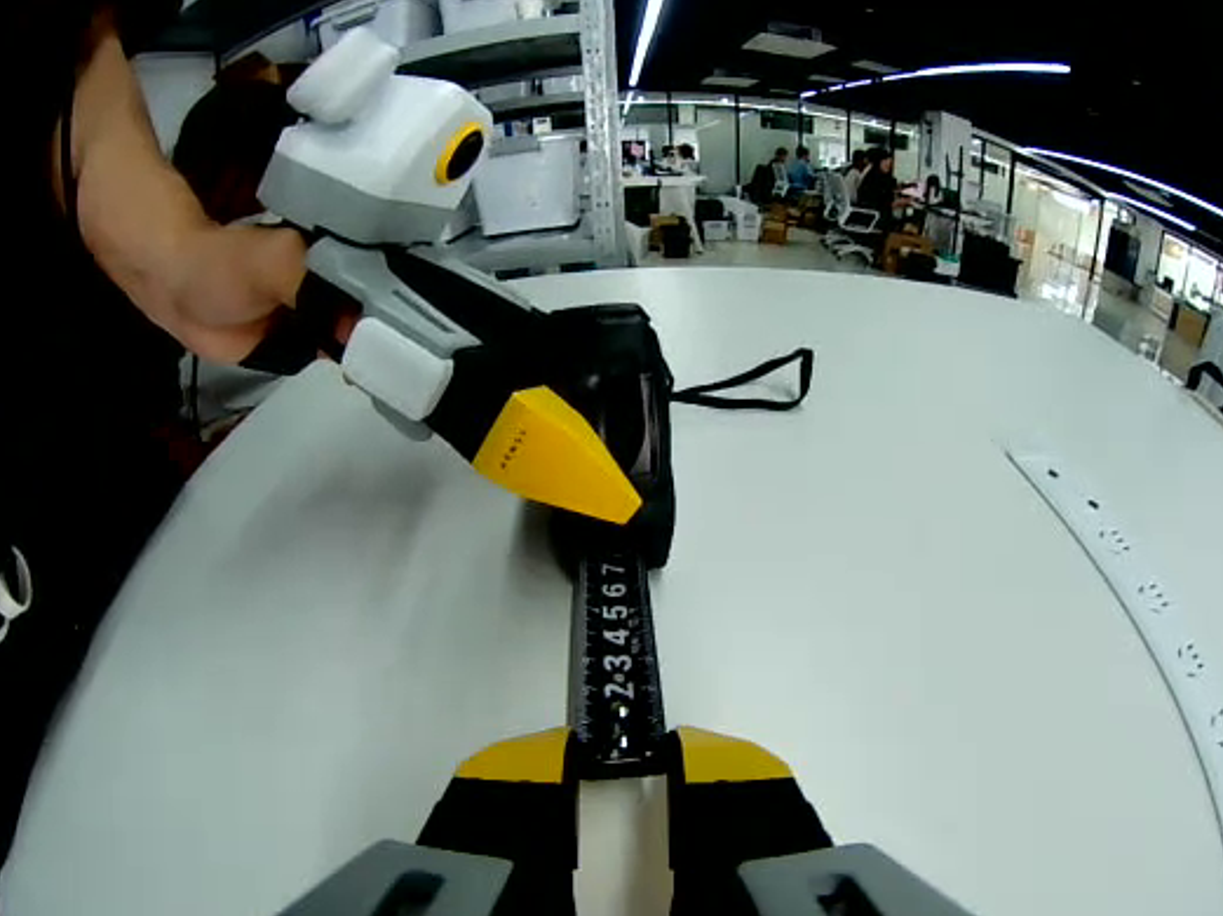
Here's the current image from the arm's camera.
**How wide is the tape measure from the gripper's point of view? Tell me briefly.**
Maybe 2.3 centimetres.

